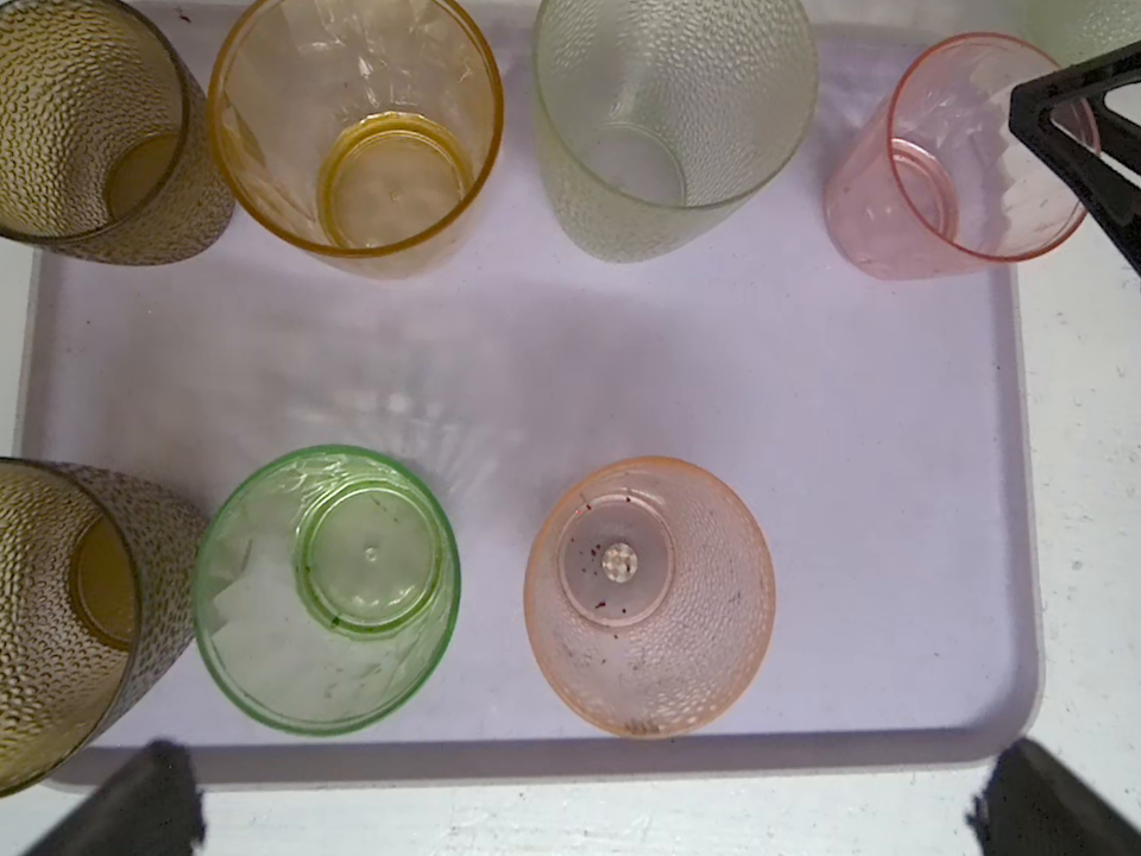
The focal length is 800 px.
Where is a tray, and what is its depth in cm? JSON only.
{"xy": [515, 366], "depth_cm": 31.7}
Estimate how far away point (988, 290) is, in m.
0.338
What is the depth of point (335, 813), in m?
0.290
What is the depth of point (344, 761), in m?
0.288
